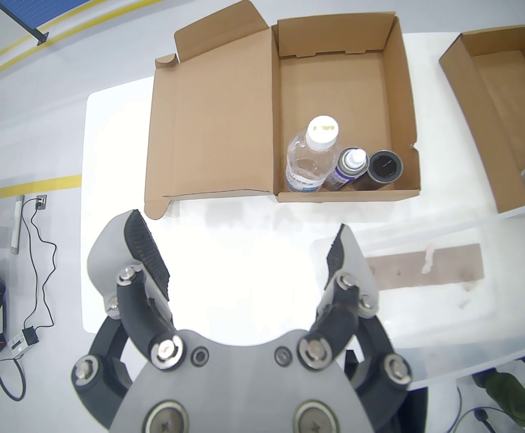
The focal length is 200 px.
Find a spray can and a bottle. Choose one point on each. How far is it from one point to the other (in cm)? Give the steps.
Spray can: at (349, 168), depth ≈ 26.3 cm
Bottle: at (311, 156), depth ≈ 21.8 cm
Difference in the image plane ≈ 6.6 cm
Depth difference = 26.3 − 21.8 = 4.5 cm
Straight-line distance = √(difference in the image plane² + depth difference²) = √(6.6² + 4.5²) = 8.0 cm
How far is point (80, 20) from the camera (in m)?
1.66
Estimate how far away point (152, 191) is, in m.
0.40
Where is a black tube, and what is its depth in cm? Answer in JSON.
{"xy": [385, 168], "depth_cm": 29.5}
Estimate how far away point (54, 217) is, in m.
1.39
